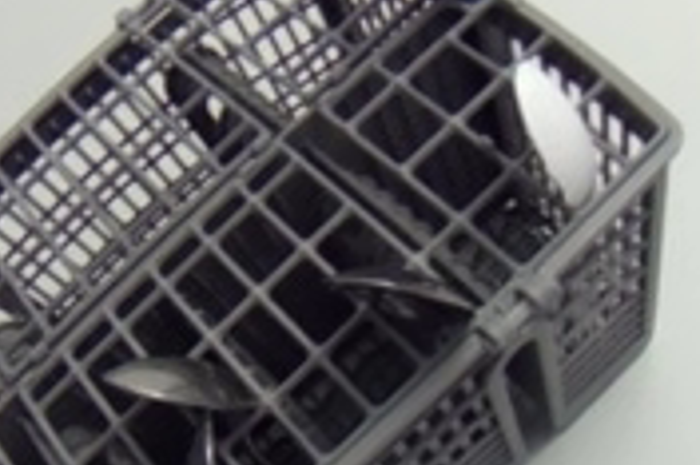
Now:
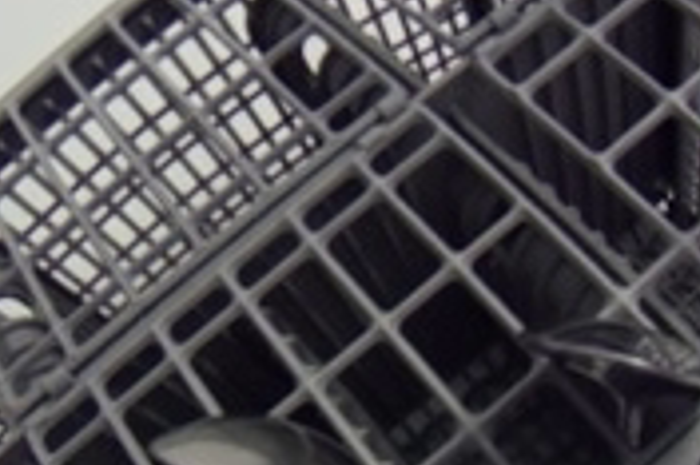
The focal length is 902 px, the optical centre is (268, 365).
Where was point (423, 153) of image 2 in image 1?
[283, 174]
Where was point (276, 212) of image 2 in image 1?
[184, 224]
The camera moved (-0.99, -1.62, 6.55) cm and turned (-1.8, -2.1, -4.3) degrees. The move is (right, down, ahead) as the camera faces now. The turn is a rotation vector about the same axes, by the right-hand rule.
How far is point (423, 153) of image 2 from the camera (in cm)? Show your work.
Same point in image 1: (283, 174)
Lens distortion: too large to triangulate
Depth by eye ≈ 14.2 cm
